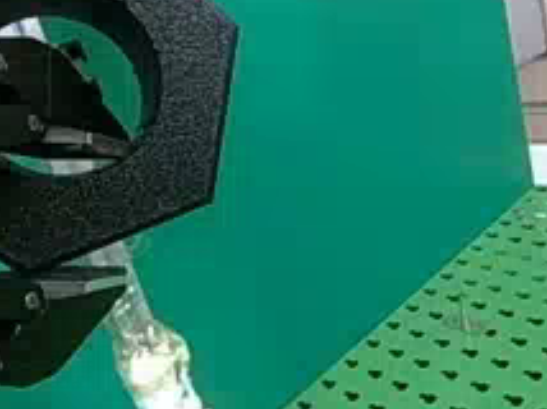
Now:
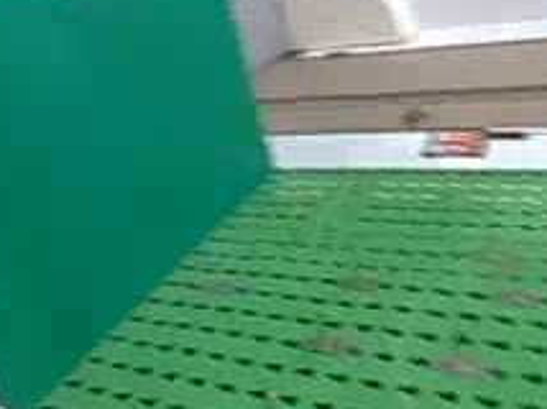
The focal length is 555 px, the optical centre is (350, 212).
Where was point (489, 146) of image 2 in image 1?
out of view
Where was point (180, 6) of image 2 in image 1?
[449, 2]
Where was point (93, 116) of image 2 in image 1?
[351, 123]
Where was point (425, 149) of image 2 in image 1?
out of view
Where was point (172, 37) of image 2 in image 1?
[438, 36]
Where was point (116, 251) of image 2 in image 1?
[360, 268]
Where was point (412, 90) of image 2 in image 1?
out of view
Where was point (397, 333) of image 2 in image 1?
out of view
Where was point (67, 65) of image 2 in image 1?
[331, 69]
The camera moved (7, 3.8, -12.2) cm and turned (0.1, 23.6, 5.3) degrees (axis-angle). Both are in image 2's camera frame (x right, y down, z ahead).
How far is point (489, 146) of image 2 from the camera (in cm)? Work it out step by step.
In image 1: out of view, so can't triangulate
Estimated depth ≈ 157.1 cm
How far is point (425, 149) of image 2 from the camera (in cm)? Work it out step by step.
In image 1: out of view, so can't triangulate
Estimated depth ≈ 162.3 cm
